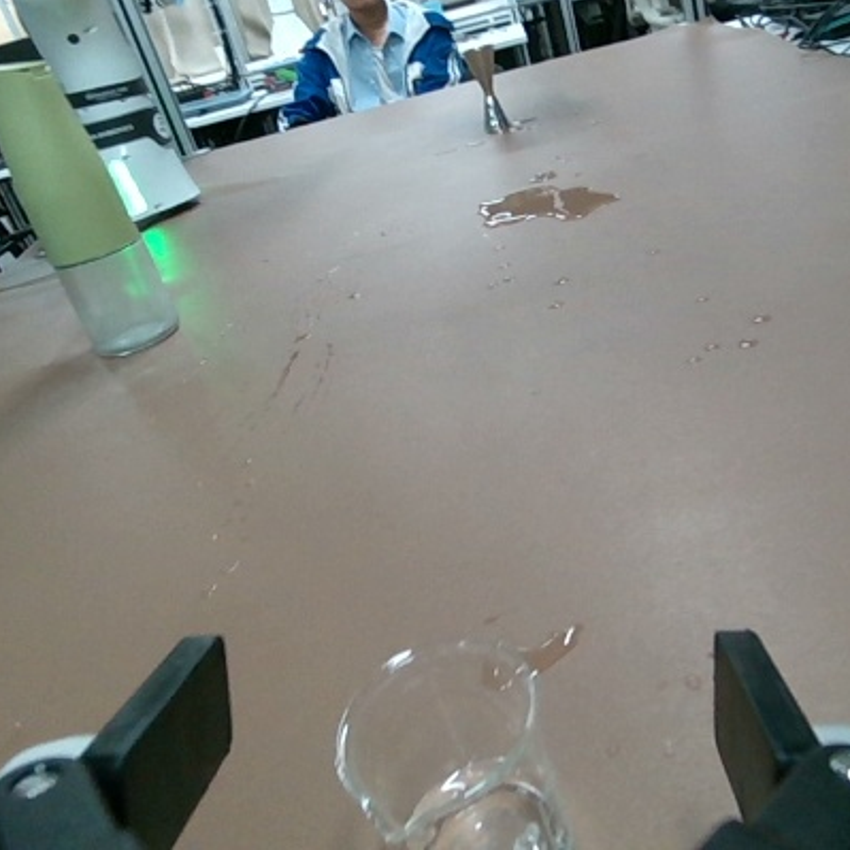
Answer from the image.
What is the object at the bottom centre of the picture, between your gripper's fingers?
It is a clear glass container with a pouring spout.
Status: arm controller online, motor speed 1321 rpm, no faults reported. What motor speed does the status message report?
1321 rpm
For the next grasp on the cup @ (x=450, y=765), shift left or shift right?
Left.
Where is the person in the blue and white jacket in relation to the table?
The person is at the far side of the table.
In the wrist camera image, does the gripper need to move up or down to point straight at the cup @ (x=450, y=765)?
Down.
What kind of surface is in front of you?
A brown tabletop with some wet spots.
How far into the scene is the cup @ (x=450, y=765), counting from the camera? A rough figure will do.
10 in.
